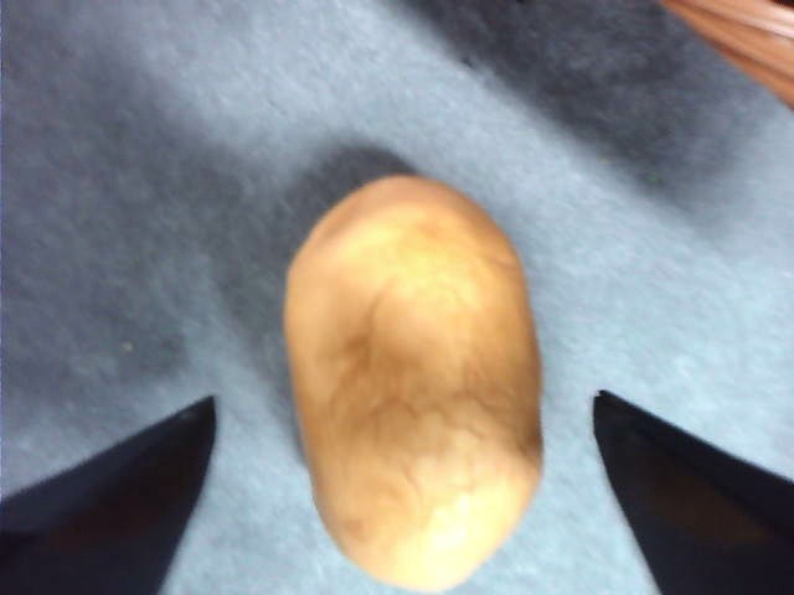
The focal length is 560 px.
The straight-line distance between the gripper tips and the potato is 1 in.
